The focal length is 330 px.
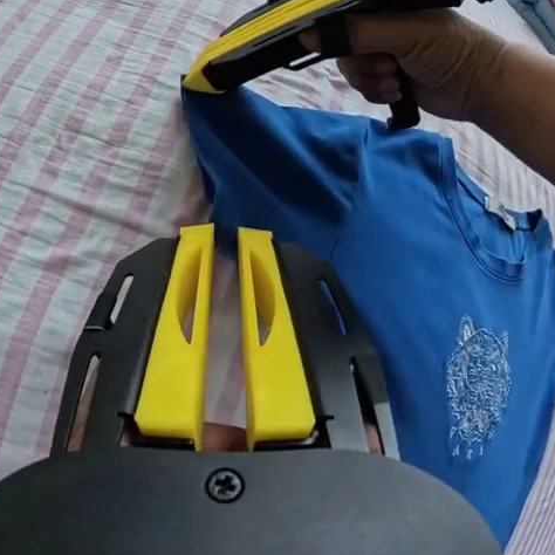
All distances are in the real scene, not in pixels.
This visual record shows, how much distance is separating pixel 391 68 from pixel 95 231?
0.224 meters

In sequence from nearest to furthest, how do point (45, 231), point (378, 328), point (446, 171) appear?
point (45, 231), point (378, 328), point (446, 171)

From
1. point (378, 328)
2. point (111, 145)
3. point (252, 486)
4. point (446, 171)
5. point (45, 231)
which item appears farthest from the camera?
point (446, 171)

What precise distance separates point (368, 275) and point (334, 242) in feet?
0.136

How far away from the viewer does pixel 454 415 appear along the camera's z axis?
303mm

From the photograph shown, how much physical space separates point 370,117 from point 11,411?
1.312 feet

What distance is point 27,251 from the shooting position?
177 mm

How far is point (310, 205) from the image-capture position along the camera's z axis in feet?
0.881

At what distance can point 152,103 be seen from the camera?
0.742 ft

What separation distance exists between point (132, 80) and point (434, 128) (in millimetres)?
349

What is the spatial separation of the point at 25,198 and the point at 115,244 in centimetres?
7.5

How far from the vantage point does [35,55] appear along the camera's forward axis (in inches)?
7.13

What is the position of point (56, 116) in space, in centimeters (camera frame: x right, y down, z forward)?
(-16.5, -12.1, 19.2)

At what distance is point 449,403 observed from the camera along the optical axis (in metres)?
0.300

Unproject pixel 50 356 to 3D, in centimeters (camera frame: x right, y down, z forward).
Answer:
(-14.2, 5.6, 17.7)

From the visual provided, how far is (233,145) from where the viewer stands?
0.801ft

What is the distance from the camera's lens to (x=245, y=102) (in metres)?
0.240

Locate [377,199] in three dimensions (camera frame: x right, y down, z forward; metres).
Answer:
(0.095, -0.070, 0.298)

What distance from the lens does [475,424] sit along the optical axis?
31.5 cm

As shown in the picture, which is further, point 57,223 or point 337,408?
point 57,223

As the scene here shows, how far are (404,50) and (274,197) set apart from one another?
144mm

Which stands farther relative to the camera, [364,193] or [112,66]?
[364,193]

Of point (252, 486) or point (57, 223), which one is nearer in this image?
point (252, 486)
